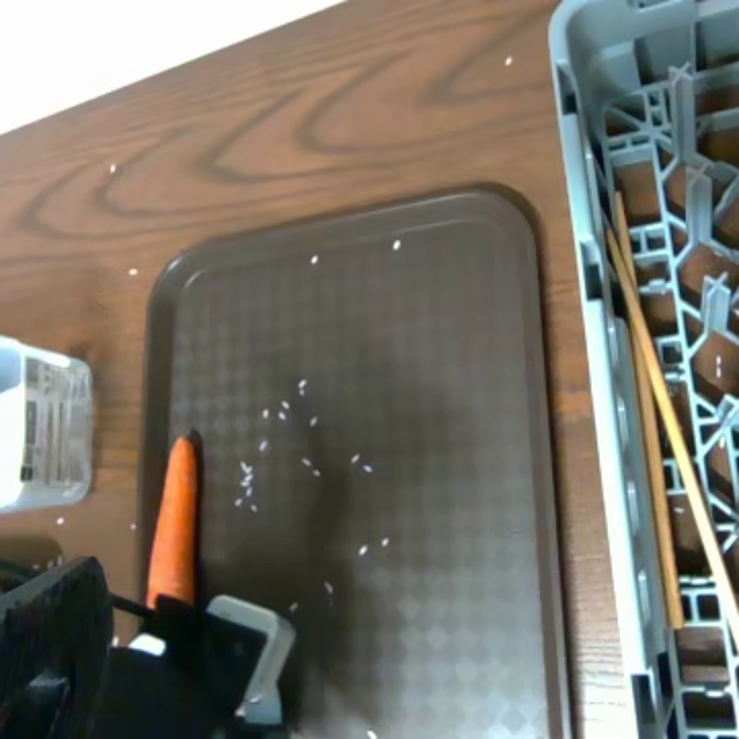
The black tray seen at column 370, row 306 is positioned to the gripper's left.
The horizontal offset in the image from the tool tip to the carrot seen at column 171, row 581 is 186 mm to the left.
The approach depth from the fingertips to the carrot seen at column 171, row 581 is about 268 mm.
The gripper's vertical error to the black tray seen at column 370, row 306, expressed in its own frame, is 80 mm down.
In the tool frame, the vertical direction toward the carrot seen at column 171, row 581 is down.
